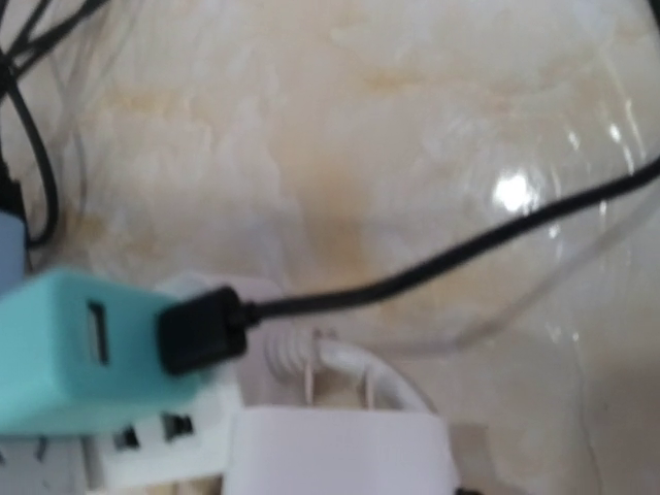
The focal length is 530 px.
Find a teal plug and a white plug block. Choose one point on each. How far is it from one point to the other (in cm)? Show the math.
Teal plug: at (84, 373), depth ~ 8.5 cm
White plug block: at (287, 451), depth ~ 8.6 cm
Difference in the image plane ~ 3.8 cm
Depth difference = 8.6 - 8.5 = 0.1 cm
Distance = sqrt(difference in the image plane**2 + depth difference**2) = sqrt(3.8**2 + 0.1**2) = 3.8 cm
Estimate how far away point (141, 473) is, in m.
0.12
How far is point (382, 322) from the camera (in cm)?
13.2
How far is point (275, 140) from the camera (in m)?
0.15
